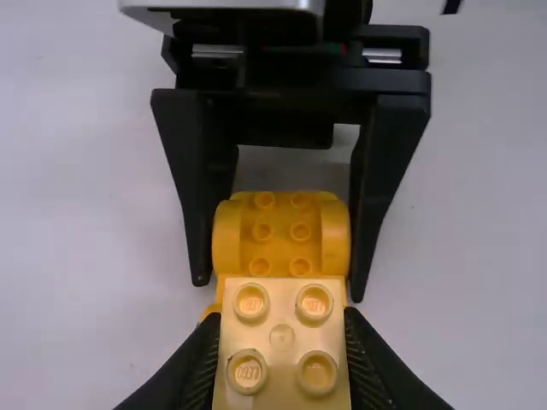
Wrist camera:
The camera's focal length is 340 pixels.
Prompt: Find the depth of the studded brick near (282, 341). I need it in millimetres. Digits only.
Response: 82

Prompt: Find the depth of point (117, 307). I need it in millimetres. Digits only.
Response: 150

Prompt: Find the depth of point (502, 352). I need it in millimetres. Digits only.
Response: 135

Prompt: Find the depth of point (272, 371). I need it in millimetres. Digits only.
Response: 79

